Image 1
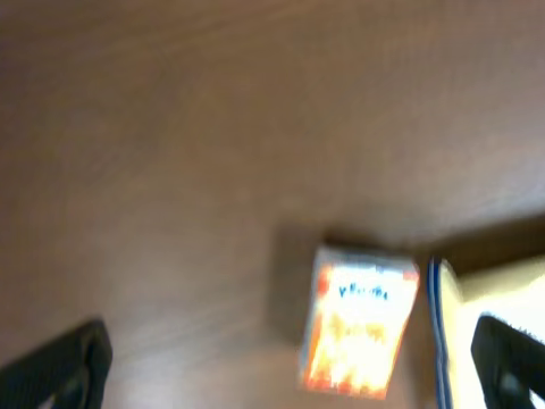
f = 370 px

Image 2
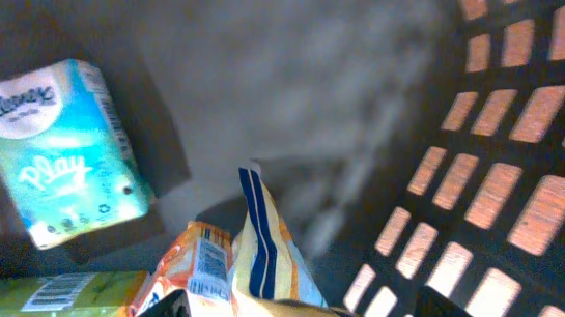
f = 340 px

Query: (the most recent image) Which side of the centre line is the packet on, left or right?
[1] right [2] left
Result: [2]
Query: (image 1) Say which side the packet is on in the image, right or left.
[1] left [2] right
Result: [2]
